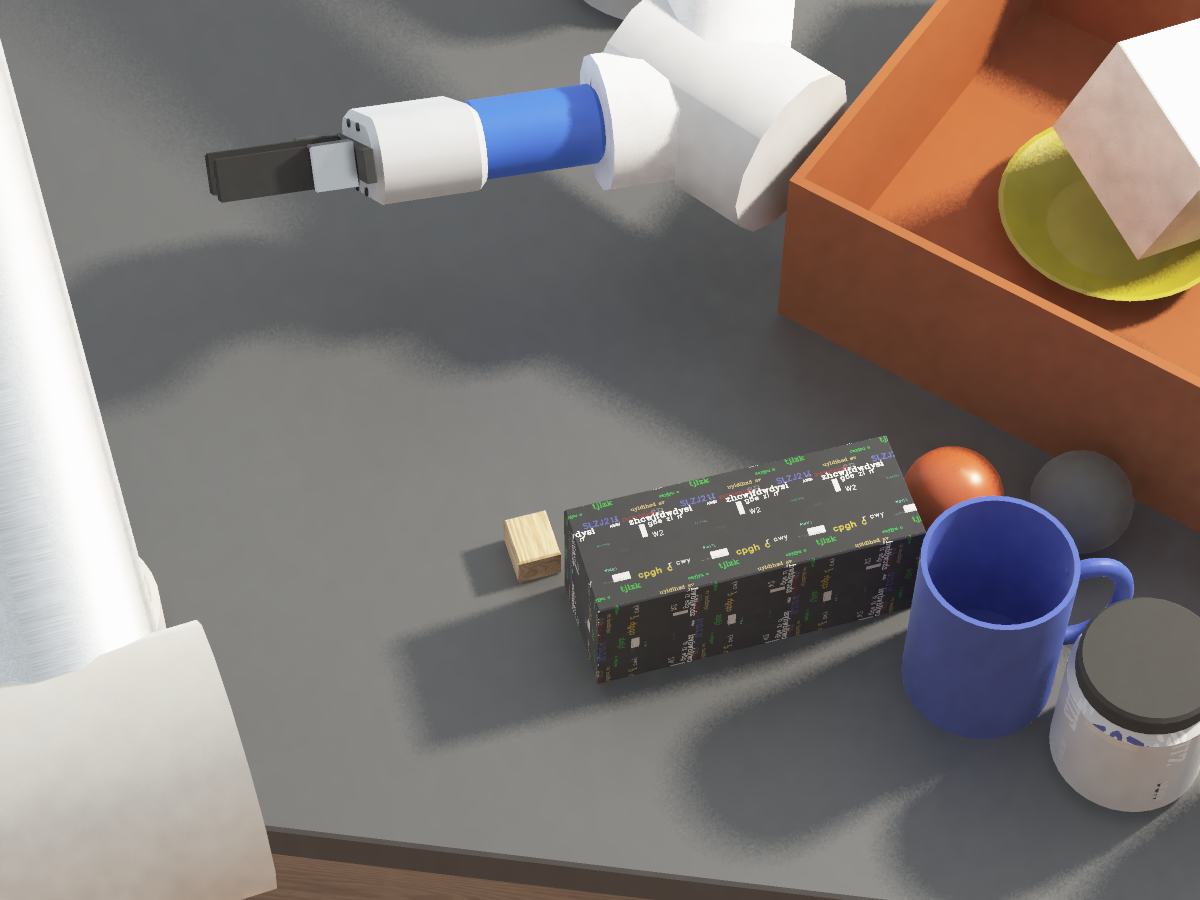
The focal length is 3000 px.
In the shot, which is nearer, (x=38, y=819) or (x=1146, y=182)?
(x=38, y=819)

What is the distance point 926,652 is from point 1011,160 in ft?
1.217

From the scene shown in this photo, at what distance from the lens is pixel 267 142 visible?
1.825 metres

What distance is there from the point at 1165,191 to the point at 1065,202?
11.6cm

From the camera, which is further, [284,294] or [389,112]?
[284,294]

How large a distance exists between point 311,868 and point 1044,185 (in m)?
1.084

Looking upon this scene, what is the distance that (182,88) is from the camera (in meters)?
1.850

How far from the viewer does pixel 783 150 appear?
1667 mm

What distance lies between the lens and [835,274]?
1692 mm

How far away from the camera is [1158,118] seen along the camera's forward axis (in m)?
1.671

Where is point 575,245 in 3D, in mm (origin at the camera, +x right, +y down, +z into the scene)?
(-15, -122, 1781)

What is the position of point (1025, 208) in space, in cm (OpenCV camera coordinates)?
(25.3, -14.3, 177.9)

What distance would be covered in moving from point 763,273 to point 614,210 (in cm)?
10.0

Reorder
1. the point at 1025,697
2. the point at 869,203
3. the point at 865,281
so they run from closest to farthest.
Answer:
the point at 1025,697 < the point at 865,281 < the point at 869,203

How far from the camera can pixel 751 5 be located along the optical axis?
5.453 ft

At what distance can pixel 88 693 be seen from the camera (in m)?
0.818

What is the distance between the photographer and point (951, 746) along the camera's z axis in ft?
5.211
